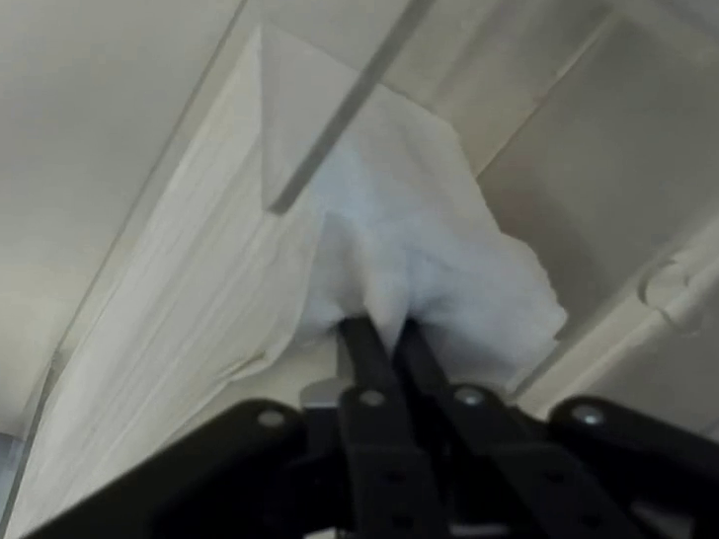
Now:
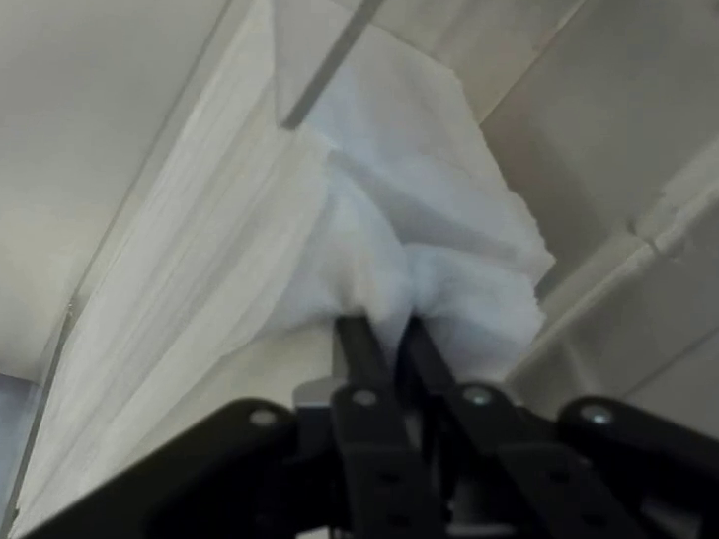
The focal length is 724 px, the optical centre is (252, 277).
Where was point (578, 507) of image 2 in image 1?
on the gripper
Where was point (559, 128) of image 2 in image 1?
[560, 184]
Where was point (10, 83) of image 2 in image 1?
out of view
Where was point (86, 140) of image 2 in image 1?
[69, 192]
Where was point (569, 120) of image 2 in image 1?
[571, 176]
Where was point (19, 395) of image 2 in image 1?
out of view
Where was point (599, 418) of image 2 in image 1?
on the gripper
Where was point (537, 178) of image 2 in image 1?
[539, 234]
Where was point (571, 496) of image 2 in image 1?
on the gripper
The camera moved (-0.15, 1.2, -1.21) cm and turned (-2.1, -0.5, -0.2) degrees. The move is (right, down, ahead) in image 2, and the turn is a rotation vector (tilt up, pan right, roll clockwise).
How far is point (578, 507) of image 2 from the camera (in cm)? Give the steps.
Same point in image 1: it moves with the camera, so can't triangulate
Estimated depth: about 9.2 cm
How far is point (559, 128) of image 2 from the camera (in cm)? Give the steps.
Same point in image 1: (560, 184)
Lens distortion: small
With the camera's turn undone = (560, 184) rotated by (2.1, 0.5, 0.2) degrees = (570, 158)
Shift in y = 158 - 128 = 30 px
Pixels from centre = 158 - 277 = -119 px
Depth = (focal length * move down - pixels from centre * move ahead) / shift = (724 * 1.2 - (-119) * (-1.21)) / 30 = (868.8 - 143.99) / 30 = 724.81 / 30 = 24.2 cm
